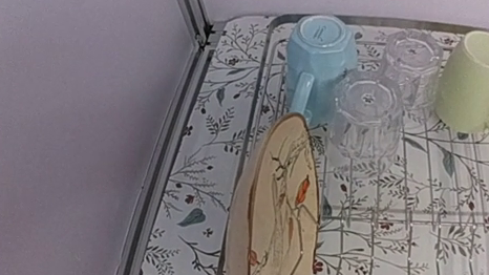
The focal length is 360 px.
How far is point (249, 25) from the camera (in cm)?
56.9
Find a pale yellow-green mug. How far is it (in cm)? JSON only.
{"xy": [474, 81], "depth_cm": 32.5}
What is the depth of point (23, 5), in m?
0.250
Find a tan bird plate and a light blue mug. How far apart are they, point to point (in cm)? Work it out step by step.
Tan bird plate: at (274, 212), depth ≈ 26.9 cm
Light blue mug: at (320, 46), depth ≈ 33.3 cm
Difference in the image plane ≈ 15.1 cm
Depth difference = 33.3 - 26.9 = 6.4 cm
Straight-line distance = sqrt(difference in the image plane^2 + depth difference^2) = sqrt(15.1^2 + 6.4^2) = 16.4 cm
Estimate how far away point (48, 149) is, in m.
0.303
